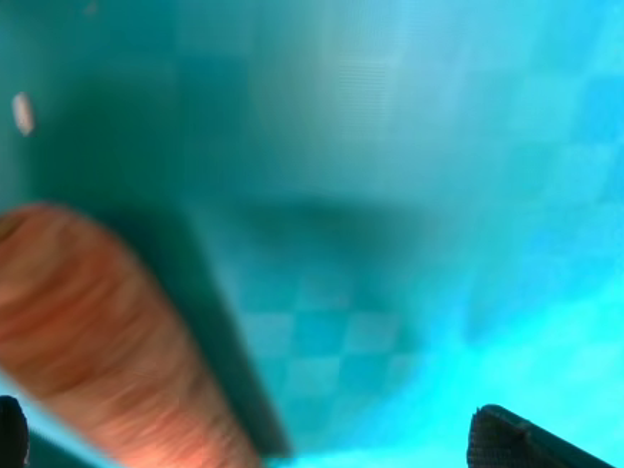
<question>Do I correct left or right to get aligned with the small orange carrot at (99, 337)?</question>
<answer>Left, judging by the image.</answer>
